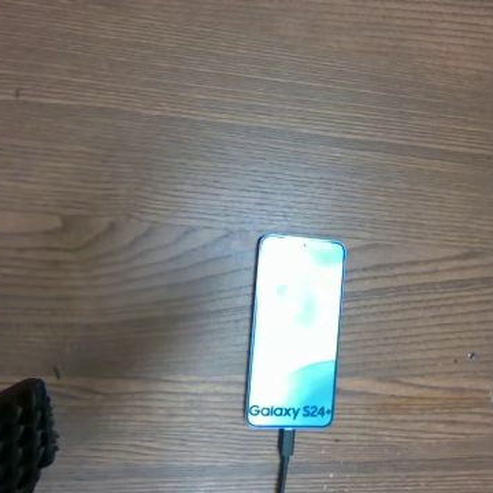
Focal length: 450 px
The length of the phone is about 15.7 cm.
The phone is at a depth of 37.4 cm.
Measured across, the phone comes to 7.3 cm.
